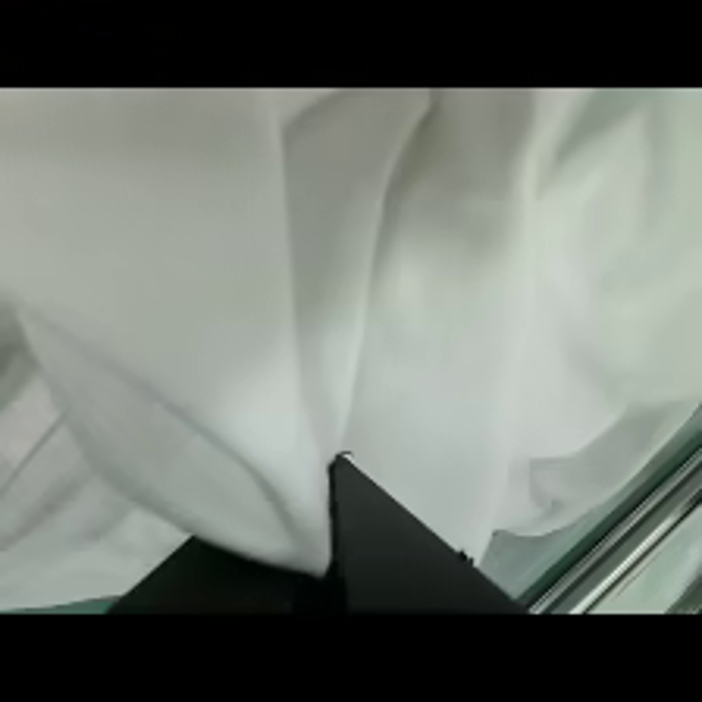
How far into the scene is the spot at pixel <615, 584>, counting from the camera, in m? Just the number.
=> 0.343
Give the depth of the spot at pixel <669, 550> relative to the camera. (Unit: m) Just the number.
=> 0.374
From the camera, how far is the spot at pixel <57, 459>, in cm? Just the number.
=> 16.8
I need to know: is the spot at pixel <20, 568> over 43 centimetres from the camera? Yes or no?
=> no
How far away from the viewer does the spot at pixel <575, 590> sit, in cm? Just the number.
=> 33.1
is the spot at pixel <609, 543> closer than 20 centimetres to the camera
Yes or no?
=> no
